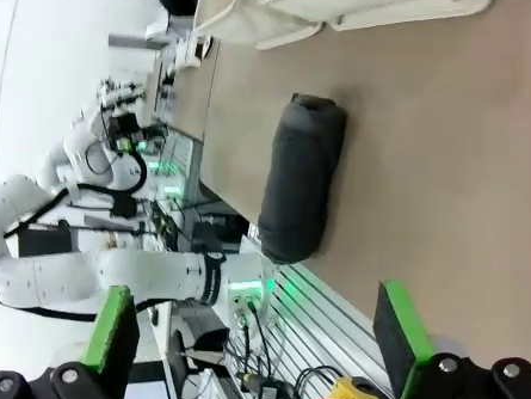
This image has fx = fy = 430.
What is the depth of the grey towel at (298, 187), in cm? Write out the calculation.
True span ≈ 20.7 cm
Edges: (282, 263), (318, 97)
Span in the image = √((318 - 282)² + (263 - 97)²) = 170 px
Distance = focal length × true span / span in the image = 430 × 20.7 / 170 = 52.4 cm
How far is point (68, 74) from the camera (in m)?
4.275
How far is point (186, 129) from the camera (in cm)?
253.0
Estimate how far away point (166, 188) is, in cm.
235.0
